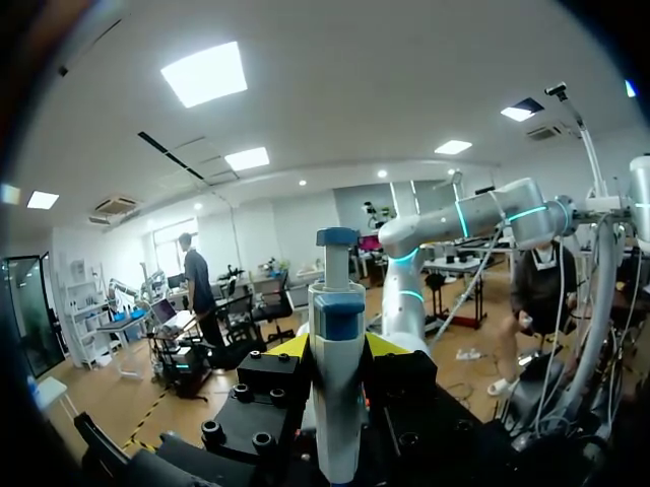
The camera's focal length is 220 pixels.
1. What's the camera's distance to the spot at 226,232? Round it. Write numbers in words.
Sixteen feet.
2. Distance of the spot at 309,175 from the lens? Round it. Write numbers in words.
Thirteen feet.
3. How far from the camera would you say the spot at 285,224 is? Round it. Write numbers in words.
Seventeen feet.
4. depth from camera for the spot at 318,122
Round it. Write numbers in words.
Seven feet.
5. Which of the spot at 233,93 or the spot at 280,273 is the shorter distance from the camera?
The spot at 233,93.
